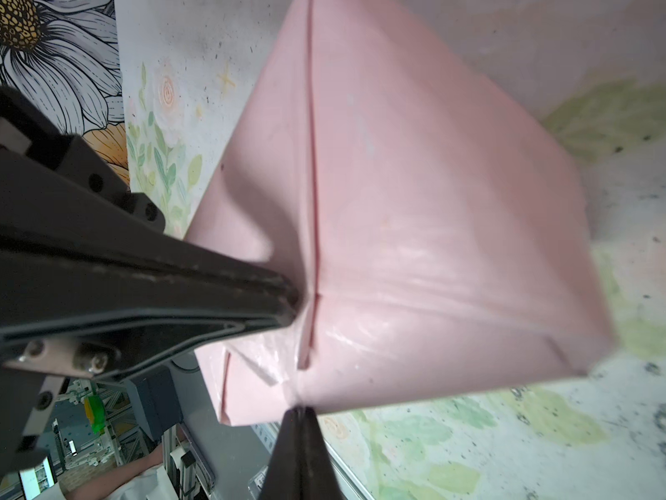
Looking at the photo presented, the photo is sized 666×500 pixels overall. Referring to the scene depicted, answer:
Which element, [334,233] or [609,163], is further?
[609,163]

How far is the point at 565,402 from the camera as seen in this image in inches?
6.31

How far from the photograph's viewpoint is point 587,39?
133 millimetres

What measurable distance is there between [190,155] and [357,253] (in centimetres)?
36.5

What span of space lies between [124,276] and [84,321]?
0.012 meters

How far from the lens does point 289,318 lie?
0.235 feet

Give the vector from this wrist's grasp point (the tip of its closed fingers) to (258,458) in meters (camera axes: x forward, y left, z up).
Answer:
(0.315, 0.103, -0.245)

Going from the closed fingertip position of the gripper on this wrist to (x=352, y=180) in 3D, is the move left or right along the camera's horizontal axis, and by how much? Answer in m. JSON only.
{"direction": "right", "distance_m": 0.017}

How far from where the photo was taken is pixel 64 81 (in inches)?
17.04

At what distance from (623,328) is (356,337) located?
14.6cm

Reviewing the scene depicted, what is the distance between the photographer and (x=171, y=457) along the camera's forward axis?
0.743 metres

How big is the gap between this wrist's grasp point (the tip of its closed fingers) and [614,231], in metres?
0.155

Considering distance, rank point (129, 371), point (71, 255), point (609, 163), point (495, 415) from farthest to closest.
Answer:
point (495, 415) > point (609, 163) > point (129, 371) > point (71, 255)

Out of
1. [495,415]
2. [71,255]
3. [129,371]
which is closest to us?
[71,255]

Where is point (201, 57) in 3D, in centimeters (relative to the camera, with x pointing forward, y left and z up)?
(29.5, 14.3, 19.3)

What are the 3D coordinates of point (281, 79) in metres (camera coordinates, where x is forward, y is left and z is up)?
(0.067, 0.013, 0.038)

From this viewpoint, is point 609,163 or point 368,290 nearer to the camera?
point 368,290

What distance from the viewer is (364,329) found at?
6.5 centimetres

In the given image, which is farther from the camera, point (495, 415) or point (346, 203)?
point (495, 415)

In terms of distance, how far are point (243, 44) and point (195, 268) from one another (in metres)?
0.264

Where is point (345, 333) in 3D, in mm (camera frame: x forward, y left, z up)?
(69, -3, -19)

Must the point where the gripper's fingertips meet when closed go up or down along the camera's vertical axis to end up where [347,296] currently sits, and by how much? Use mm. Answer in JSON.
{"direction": "up", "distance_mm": 45}

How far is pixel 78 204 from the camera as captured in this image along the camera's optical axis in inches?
2.34

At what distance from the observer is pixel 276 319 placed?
7.0 centimetres

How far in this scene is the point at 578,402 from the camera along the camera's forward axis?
15.7 cm

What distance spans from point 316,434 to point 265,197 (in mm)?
65

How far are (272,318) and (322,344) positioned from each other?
15 mm
